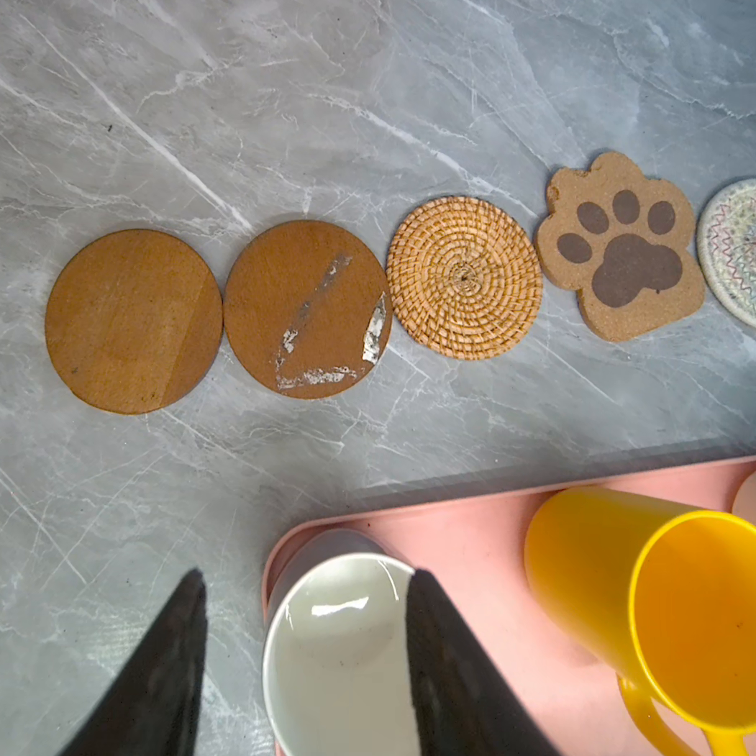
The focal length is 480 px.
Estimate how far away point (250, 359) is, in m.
0.30
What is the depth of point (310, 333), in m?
0.31
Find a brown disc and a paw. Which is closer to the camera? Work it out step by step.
Brown disc: pixel (131, 324), depth ≈ 30.2 cm
Paw: pixel (616, 234), depth ≈ 33.6 cm
Depths: 30.2 < 33.6
Answer: brown disc
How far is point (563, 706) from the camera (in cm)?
28.3
